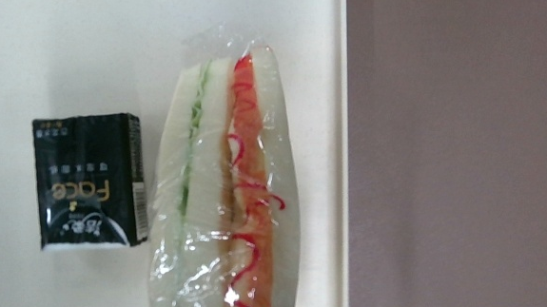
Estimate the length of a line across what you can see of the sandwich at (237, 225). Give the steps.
True size: about 4.4 cm
Endpoints: (150, 223), (300, 227)
Size in pixels = sqrt((300 - 150)^2 + (227 - 223)^2) = 150 px
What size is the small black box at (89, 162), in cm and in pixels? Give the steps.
True size: about 6.9 cm
Endpoints: (86, 116), (95, 245)
Size in pixels = sqrt((95 - 86)^2 + (245 - 116)^2) = 129 px
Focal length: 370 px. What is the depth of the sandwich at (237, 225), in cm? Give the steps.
Distance = focal length * true size / size in pixels = 370 * 4.4 / 150 = 10.9 cm
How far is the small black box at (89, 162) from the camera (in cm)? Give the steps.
Distance = focal length * true size / size in pixels = 370 * 6.9 / 129 = 19.8 cm
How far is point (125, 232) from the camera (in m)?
0.195
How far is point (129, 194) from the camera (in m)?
0.196
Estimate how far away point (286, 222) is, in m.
0.106
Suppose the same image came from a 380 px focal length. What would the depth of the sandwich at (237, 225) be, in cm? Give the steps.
Distance = focal length * true size / size in pixels = 380 * 4.4 / 150 = 11.1 cm
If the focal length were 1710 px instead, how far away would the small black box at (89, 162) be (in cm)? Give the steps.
Distance = focal length * true size / size in pixels = 1710 * 6.9 / 129 = 91.5 cm
